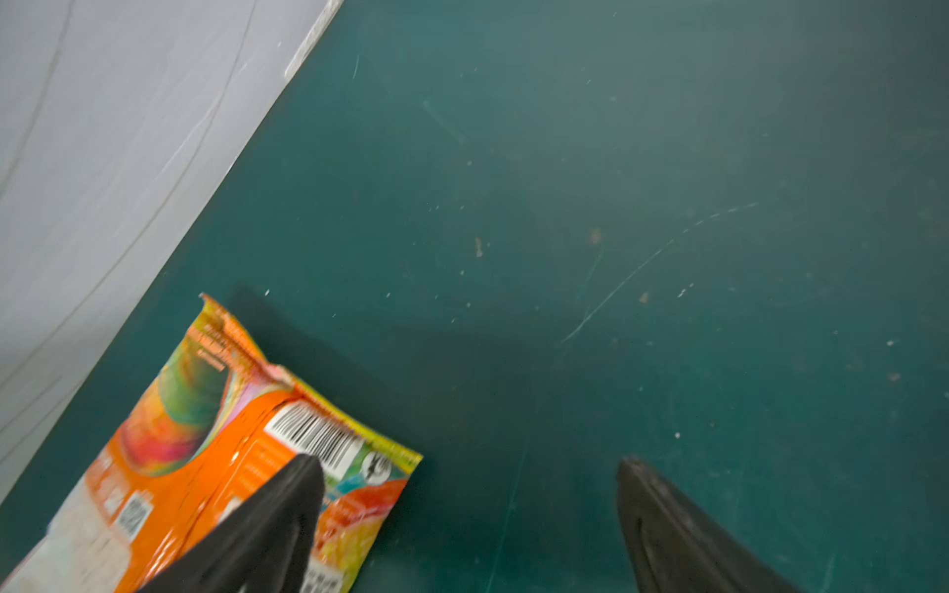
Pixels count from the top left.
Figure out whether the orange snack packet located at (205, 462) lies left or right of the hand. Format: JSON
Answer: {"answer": "left"}
